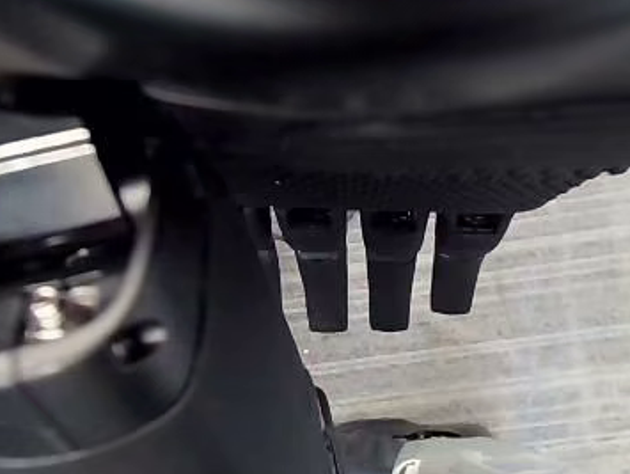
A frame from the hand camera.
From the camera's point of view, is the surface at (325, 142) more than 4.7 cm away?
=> Yes
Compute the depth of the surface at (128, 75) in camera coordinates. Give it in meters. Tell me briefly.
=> The range from the camera to the surface at (128, 75) is 0.056 m.
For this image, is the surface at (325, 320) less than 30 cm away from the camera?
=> Yes
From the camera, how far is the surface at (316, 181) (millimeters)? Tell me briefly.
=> The surface at (316, 181) has a depth from the camera of 78 mm.
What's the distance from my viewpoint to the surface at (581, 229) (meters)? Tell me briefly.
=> The distance from the camera to the surface at (581, 229) is 0.586 m.
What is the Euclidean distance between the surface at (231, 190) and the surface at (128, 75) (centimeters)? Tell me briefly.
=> The surface at (231, 190) and the surface at (128, 75) sit about 2.4 cm from each other.
